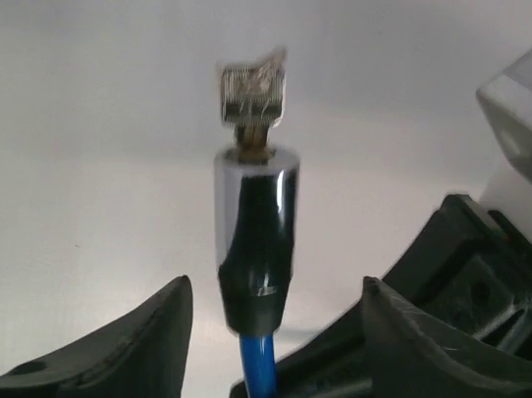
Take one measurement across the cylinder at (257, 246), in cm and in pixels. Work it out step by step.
Physical size ≈ 6.2 cm
Edge pixels: (257, 156), (257, 335)
Size in pixels = 335 − 156 = 179 px
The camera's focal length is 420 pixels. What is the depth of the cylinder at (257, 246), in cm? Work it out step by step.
Distance from the camera = focal length × physical size / size in pixels = 420 × 6.2 / 179 = 14.5 cm
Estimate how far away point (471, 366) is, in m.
0.072
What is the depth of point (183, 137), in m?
0.277
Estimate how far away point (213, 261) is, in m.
0.310
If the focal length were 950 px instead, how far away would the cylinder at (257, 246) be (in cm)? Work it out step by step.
Distance from the camera = focal length × physical size / size in pixels = 950 × 6.2 / 179 = 32.9 cm
